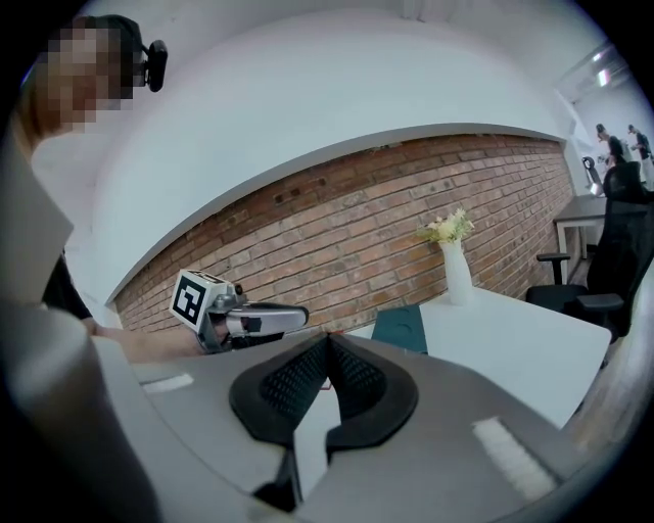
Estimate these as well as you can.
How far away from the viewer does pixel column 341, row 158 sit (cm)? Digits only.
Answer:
58.5
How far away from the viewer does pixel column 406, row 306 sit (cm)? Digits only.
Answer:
50.6
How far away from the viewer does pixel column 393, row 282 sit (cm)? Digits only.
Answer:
60.4
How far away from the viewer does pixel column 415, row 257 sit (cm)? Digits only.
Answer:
59.3
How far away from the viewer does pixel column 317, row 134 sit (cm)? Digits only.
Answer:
44.8
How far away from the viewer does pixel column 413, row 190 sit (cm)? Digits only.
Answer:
57.8
